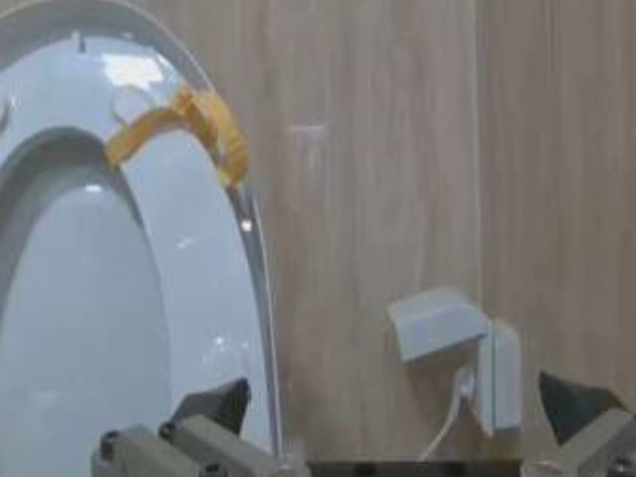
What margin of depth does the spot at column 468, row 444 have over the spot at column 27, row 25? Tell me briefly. By about 0.244 m.
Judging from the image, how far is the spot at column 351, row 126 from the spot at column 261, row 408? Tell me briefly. The distance is about 0.432 m.
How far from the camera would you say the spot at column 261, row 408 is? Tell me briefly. Roughly 0.515 m.
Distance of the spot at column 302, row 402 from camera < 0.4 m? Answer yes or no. no
